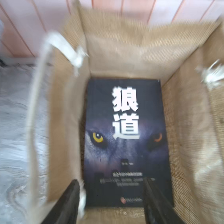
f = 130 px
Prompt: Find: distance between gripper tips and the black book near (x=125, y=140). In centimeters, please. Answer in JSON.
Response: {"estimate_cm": 14.7}

